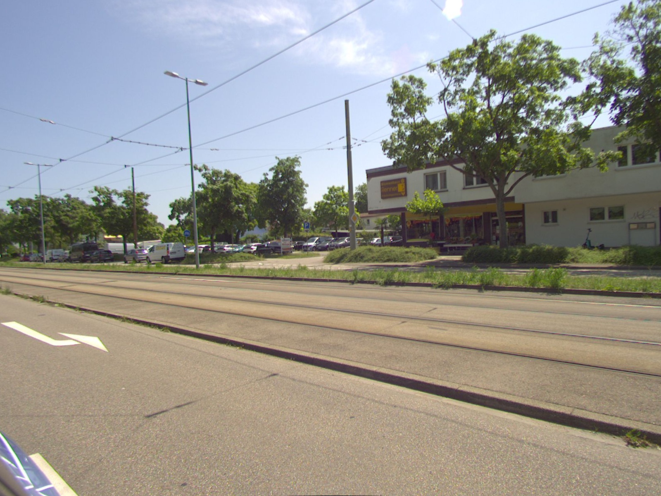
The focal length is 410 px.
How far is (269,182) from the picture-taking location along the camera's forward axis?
43305 mm

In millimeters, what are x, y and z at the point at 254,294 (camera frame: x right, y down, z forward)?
(-2265, 1350, 12308)

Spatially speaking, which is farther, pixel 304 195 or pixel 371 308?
pixel 304 195

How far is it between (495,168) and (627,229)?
10.5 metres

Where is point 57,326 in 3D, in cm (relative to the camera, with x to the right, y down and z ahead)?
(-582, 163, 889)

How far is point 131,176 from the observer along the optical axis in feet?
165

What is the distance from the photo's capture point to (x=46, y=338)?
760 centimetres

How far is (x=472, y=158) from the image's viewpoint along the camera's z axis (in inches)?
808

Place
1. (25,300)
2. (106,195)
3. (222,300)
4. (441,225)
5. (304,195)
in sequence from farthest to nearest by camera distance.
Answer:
(106,195) → (304,195) → (441,225) → (25,300) → (222,300)

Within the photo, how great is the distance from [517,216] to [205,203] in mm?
28548

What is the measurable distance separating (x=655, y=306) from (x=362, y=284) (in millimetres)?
7578

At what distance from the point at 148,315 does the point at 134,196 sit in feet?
159

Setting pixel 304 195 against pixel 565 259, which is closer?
pixel 565 259

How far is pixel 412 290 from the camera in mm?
11349

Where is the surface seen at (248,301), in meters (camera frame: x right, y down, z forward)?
(-2.16, 1.39, 10.95)

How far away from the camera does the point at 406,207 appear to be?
94.0 ft

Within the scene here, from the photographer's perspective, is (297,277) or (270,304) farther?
(297,277)

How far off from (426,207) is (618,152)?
11.2 m

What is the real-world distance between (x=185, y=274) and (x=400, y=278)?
12.8m

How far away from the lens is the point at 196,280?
62.2 ft

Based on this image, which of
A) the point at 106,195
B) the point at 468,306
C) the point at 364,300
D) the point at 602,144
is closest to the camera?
the point at 468,306

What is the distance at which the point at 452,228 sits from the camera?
3755cm

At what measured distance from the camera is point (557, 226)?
26.7m
